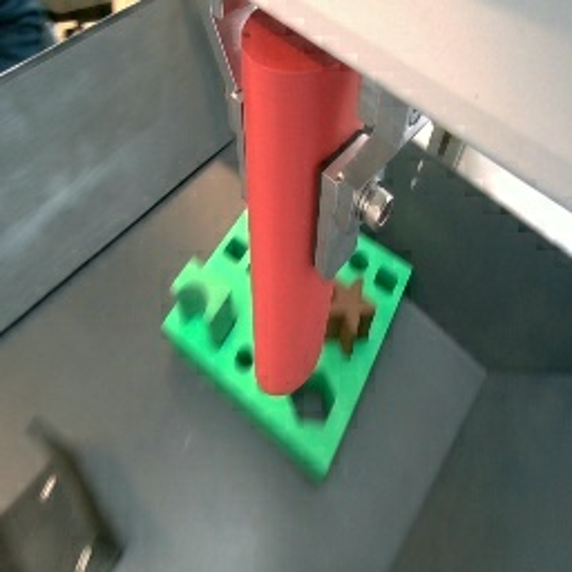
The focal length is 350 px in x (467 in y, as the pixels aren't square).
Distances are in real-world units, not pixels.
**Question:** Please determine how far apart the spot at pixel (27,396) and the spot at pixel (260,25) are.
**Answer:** I'd say 481 millimeters.

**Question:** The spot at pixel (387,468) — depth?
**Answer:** About 402 millimeters.

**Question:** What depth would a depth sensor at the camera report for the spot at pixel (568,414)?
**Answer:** 349 millimeters or so.

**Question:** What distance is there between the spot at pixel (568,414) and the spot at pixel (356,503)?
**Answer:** Roughly 226 millimeters in a straight line.

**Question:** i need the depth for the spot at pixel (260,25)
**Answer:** It's 109 millimeters away.

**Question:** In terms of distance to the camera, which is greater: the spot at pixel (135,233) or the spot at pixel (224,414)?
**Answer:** The spot at pixel (135,233) is more distant.

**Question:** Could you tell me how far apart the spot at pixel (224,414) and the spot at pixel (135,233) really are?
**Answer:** The distance is about 267 millimeters.

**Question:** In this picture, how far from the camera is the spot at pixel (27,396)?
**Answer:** 435 millimeters from the camera.

